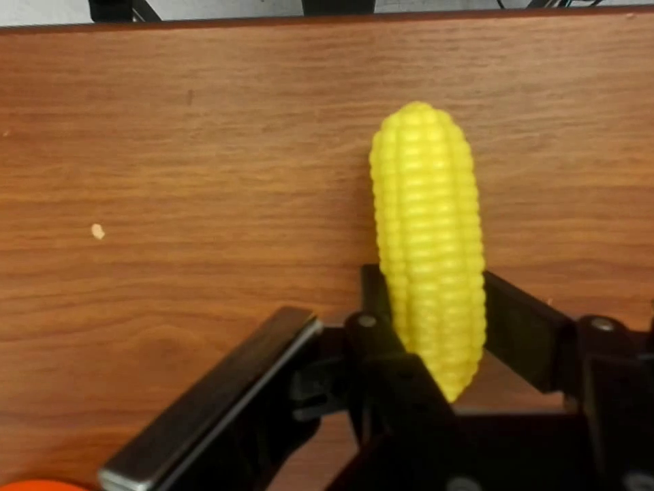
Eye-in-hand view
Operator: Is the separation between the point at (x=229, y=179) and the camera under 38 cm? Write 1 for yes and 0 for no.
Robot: 1
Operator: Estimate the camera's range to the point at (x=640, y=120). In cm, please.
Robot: Approximately 19.0 cm.
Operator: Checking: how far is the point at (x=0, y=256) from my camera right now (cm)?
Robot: Its depth is about 19.7 cm.
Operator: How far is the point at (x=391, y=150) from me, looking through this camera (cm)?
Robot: About 16.2 cm.
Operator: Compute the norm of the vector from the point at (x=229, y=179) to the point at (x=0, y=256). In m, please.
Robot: About 0.092 m apart.
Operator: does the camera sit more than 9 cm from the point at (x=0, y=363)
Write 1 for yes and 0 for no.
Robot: 1
